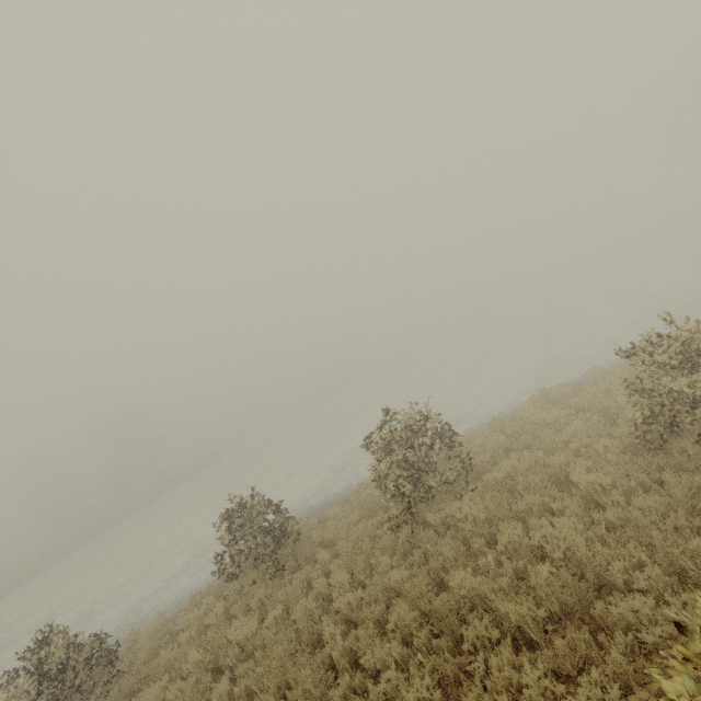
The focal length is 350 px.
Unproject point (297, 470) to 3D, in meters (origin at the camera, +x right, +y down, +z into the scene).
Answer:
(-3.50, 7.90, 23.09)

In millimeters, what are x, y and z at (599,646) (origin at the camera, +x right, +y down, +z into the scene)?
(3252, 3867, 4574)

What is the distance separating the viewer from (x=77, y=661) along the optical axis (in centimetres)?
842

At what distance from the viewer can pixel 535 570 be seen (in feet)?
19.0

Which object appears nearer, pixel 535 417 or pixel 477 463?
pixel 477 463

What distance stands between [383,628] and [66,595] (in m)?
25.3

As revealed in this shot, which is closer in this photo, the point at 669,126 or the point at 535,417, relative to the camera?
the point at 535,417

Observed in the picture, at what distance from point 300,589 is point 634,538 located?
690 cm

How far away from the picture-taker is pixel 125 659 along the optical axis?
8.98m

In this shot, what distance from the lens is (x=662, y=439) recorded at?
6801 millimetres

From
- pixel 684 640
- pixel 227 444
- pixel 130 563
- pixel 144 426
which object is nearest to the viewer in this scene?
pixel 684 640

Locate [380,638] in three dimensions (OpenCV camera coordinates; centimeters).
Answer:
(55, 528, 644)

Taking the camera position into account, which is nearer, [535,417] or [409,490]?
[409,490]

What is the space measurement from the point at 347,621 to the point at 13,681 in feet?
25.8

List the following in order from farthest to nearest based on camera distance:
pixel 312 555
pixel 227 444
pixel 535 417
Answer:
pixel 227 444 → pixel 535 417 → pixel 312 555

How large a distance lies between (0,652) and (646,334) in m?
29.3

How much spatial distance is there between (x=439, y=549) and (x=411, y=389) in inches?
992

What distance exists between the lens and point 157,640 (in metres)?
9.70

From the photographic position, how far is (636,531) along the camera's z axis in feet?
17.9

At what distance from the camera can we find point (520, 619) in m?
4.94
